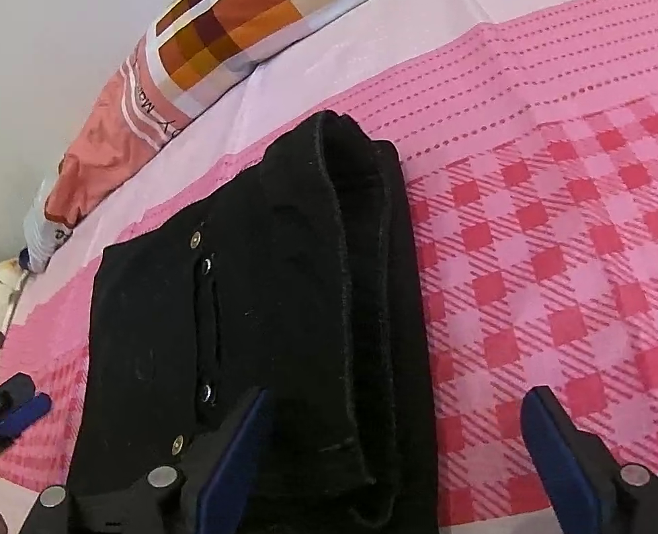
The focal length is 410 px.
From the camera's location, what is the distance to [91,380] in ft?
0.787

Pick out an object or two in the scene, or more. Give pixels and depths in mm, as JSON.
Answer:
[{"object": "pants", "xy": [265, 326], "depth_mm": 138}]

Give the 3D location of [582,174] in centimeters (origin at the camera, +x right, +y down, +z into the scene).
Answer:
(9.9, -3.8, 13.6)

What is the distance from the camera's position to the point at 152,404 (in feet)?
0.577

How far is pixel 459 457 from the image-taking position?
0.380ft

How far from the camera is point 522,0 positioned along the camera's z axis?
8.64 inches

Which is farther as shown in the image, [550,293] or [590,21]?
[590,21]

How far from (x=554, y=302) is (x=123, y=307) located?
0.766ft

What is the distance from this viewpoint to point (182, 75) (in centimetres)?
40.1

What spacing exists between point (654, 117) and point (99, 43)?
70.4 cm

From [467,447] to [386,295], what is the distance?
0.057 m

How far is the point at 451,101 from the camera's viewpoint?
0.663 ft

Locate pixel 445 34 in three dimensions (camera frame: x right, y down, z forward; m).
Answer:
(0.076, -0.165, 0.243)

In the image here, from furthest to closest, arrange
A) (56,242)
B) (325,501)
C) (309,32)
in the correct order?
1. (56,242)
2. (309,32)
3. (325,501)

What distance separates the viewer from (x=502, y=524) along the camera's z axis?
97 millimetres

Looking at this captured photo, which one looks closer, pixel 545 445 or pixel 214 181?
pixel 545 445

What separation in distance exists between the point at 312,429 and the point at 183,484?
1.70 inches

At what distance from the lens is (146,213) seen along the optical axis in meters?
0.387
